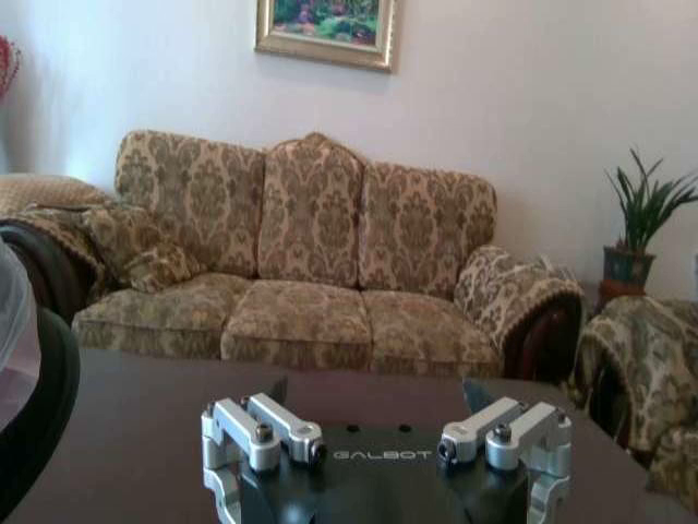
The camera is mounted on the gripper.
### Camera-to-surface at (489, 204) range? (in metres) Roughly is fine.
approximately 1.9 metres

### Camera-to-surface at (200, 73) range? (in metres) Roughly is fine.
approximately 2.1 metres

### Camera-to-surface at (683, 197) range? (in metres) Roughly is fine.
approximately 1.9 metres

